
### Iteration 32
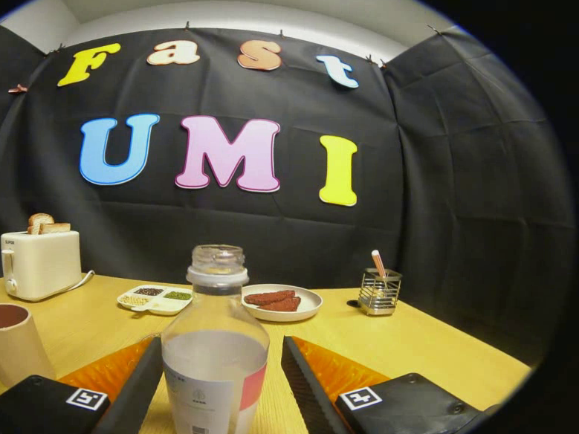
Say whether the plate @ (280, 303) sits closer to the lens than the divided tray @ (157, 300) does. no
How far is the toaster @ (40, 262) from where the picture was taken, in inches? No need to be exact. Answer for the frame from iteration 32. Depth: 12 in.
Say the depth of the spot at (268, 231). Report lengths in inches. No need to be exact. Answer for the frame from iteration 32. The camera is 31 in from the spot at (268, 231).

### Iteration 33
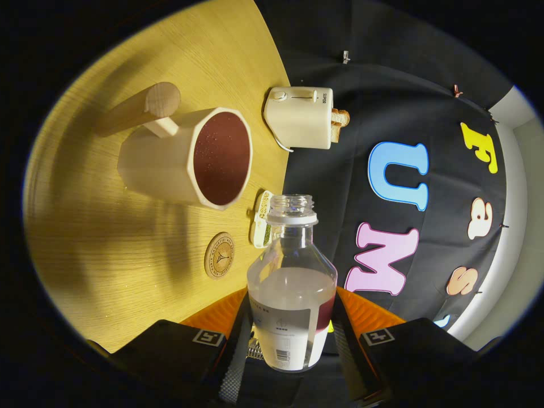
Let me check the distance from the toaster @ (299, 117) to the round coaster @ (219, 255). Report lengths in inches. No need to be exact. Best guess: 14 in.
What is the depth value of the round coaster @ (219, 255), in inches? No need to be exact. That's 10 in.

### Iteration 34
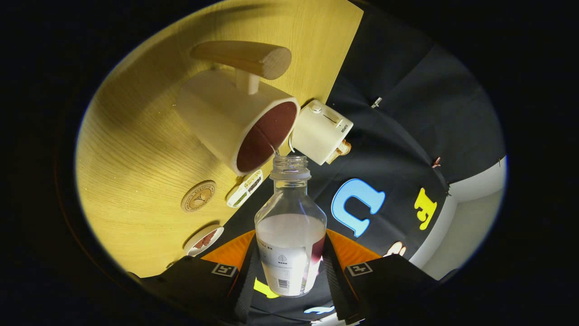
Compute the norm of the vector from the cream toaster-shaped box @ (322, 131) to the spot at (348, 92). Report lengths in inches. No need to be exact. Looks like 33 in.

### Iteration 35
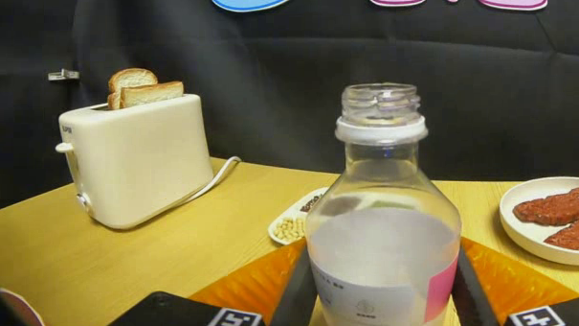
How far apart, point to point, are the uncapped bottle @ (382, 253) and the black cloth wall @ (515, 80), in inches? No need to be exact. Approximately 21 in.
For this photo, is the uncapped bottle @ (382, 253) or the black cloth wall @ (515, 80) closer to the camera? The uncapped bottle is the nearer one.
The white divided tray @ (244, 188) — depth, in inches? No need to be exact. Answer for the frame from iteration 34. Its depth is about 16 in.

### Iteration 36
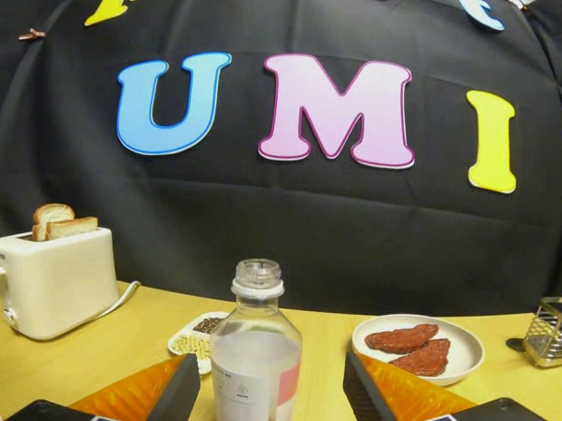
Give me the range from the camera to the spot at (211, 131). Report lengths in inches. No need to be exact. Looks like 26 in.
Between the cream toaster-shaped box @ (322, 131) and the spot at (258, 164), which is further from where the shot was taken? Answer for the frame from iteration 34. The more distant is the cream toaster-shaped box @ (322, 131).
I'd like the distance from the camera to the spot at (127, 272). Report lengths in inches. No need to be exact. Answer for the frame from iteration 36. I'd estimate 28 in.
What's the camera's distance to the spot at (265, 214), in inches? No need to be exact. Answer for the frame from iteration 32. About 31 in.
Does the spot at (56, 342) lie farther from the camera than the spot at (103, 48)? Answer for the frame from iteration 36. no
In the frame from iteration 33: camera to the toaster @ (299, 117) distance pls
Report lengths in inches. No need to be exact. About 15 in from the camera.
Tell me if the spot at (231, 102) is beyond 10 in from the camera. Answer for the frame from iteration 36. yes
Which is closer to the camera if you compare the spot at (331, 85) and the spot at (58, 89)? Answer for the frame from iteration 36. Going with the spot at (331, 85).
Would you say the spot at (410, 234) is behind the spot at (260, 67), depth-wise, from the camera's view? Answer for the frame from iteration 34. yes
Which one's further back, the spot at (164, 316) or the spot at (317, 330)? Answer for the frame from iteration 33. Probably the spot at (164, 316).
